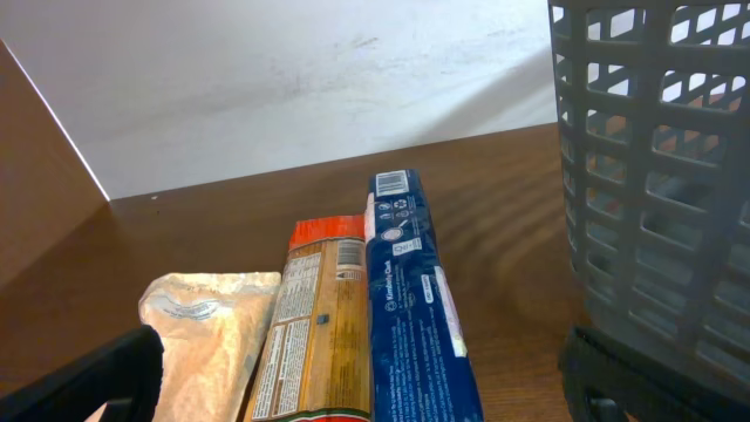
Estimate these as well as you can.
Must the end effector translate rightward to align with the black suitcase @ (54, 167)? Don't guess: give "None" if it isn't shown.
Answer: None
please estimate depth for the tan bag @ (206, 328)
Use a full sentence. Don't guess: give "None" if it isn't shown.
Answer: The tan bag @ (206, 328) is at a depth of 31.5 cm.
You're trying to reach the packet @ (322, 328). Move left or right? Use a full sentence. Don't guess: give "None" if it isn't shown.
Answer: Relative to the end effector, the packet @ (322, 328) falls on the left.
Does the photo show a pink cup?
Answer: No
